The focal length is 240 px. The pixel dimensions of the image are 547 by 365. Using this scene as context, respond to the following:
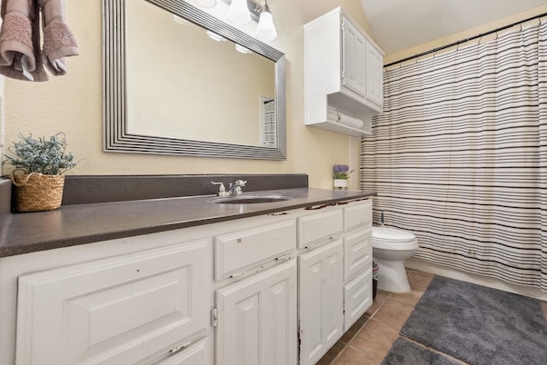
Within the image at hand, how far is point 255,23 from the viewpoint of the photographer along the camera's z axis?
1.59 metres

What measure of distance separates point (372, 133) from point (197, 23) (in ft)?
6.59

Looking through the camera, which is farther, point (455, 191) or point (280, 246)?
point (455, 191)

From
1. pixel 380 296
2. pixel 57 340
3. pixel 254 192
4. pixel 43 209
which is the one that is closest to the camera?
pixel 57 340

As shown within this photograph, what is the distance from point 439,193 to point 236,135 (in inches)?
76.3

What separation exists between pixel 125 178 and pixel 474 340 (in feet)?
6.70

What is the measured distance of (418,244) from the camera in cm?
212

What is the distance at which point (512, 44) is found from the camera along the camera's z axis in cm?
185

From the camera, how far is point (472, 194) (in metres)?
2.05

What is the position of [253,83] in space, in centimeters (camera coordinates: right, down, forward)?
(-13, -65, 160)

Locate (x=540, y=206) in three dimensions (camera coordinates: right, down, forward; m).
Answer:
(1.95, 0.17, 1.73)

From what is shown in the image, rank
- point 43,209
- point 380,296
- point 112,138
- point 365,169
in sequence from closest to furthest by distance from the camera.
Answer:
point 43,209
point 112,138
point 380,296
point 365,169

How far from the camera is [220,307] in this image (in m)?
0.75

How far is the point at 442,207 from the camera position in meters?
2.20

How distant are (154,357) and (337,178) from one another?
1909mm

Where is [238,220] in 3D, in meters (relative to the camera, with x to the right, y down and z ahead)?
(-0.11, 0.12, 0.81)

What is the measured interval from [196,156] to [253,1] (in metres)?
1.11

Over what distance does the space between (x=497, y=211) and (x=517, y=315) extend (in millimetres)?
753

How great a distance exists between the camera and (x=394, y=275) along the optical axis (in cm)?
198

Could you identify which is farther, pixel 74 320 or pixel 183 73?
pixel 183 73

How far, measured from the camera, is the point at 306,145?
1.97 meters

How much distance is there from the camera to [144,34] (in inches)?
44.4

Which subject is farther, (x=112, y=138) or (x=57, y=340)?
(x=112, y=138)
